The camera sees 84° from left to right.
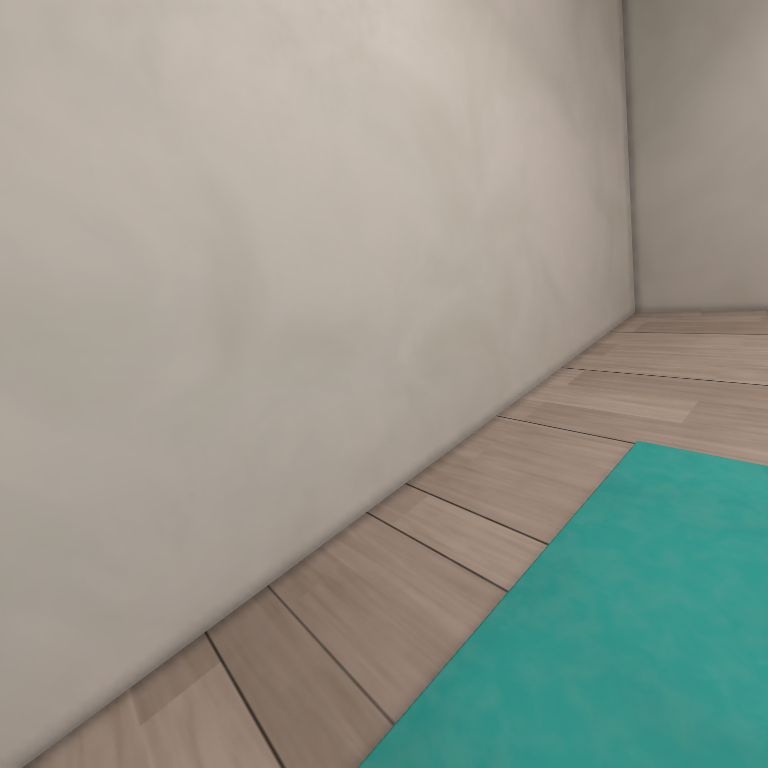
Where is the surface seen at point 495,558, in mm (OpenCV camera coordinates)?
(234, 366, 892)

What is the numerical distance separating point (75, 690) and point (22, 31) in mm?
1069

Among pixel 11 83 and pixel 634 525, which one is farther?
pixel 634 525

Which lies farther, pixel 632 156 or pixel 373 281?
pixel 632 156

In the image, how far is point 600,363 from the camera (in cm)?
167.6

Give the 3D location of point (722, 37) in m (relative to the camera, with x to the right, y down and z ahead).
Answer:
(1.237, -1.266, 1.553)

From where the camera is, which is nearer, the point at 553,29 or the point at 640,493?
the point at 640,493

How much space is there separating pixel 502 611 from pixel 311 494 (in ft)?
1.61

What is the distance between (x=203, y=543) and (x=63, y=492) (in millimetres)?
274

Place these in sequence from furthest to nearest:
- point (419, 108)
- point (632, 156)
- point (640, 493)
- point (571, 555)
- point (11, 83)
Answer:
point (632, 156) → point (419, 108) → point (640, 493) → point (571, 555) → point (11, 83)

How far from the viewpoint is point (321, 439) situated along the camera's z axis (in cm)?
103.0

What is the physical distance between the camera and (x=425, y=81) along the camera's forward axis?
3.649ft

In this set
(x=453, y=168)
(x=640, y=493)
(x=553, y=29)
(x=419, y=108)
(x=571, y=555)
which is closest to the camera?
(x=571, y=555)

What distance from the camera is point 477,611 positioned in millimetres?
786

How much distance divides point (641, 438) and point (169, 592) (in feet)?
3.93

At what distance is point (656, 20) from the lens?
1664mm

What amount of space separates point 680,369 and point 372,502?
1.16 metres

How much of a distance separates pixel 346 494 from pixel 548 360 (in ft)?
3.30

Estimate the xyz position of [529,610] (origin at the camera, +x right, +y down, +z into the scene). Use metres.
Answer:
(0.256, 0.398, 0.747)

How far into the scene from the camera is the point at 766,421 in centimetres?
109.5

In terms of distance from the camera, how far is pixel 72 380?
0.70 m

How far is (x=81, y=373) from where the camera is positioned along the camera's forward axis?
2.331ft

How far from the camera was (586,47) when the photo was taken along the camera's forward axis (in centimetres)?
158.7
